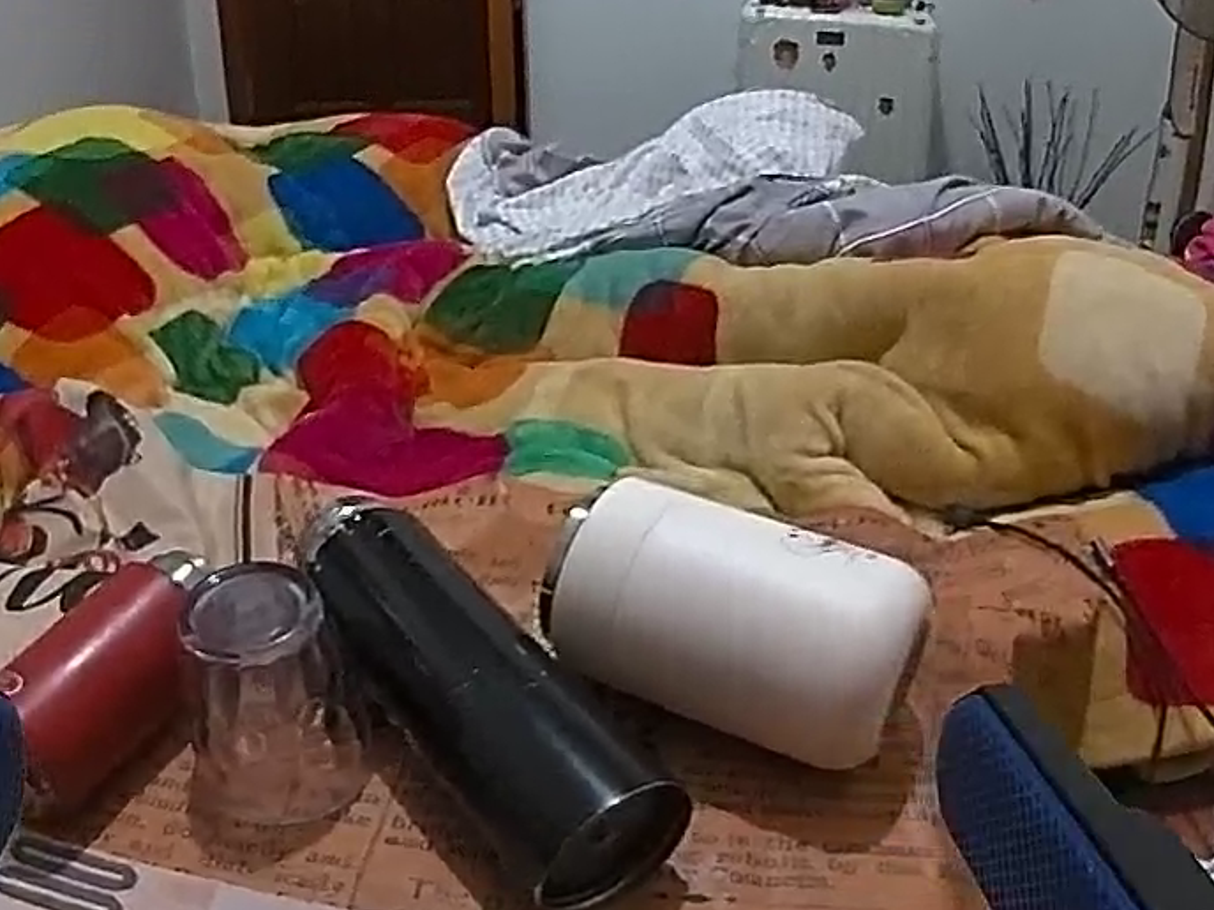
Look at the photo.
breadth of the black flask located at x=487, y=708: 2.3 in.
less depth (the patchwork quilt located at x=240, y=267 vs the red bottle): The red bottle.
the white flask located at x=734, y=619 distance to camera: 15.4 in.
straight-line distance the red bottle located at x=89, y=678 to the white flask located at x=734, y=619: 10.0 in.
